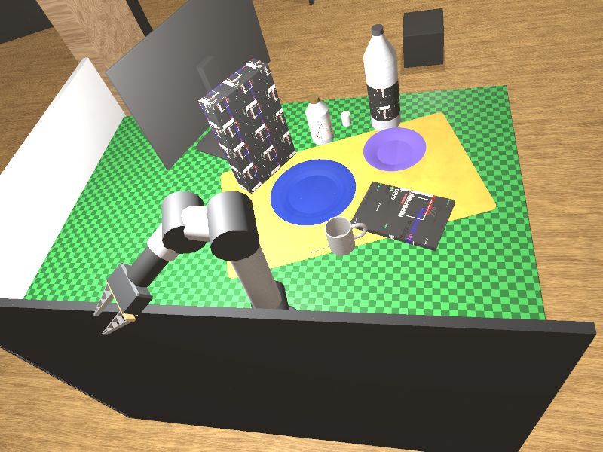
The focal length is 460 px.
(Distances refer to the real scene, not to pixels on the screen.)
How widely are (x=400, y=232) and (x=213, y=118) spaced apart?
21.34 inches

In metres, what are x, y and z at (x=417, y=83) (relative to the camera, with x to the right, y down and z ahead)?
(0.656, -0.800, 2.614)

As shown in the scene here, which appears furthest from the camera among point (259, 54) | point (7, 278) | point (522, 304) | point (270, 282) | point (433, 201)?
point (259, 54)

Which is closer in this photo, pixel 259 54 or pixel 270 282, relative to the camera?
pixel 270 282

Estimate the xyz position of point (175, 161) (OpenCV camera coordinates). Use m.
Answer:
(-0.372, -0.190, 1.366)

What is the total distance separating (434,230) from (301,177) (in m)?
0.42

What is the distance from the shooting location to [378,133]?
4.490 ft

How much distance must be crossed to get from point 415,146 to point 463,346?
2.206ft

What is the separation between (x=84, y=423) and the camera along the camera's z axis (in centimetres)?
182.0

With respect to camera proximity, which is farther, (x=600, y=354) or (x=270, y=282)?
(x=600, y=354)

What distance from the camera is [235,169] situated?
1307 mm

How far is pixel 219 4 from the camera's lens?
1319mm

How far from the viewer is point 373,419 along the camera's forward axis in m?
1.28

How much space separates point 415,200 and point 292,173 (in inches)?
14.50

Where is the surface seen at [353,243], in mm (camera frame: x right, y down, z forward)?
(130, 44, 1153)

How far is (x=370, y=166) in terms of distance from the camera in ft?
4.34

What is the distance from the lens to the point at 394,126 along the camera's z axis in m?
1.39

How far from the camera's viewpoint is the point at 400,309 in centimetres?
104.0

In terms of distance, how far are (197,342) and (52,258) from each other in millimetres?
665

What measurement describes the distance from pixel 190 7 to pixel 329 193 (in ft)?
2.04

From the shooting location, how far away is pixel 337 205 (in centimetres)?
124.8

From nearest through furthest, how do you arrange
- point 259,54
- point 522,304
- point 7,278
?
1. point 522,304
2. point 7,278
3. point 259,54

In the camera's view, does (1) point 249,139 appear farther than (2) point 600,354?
No
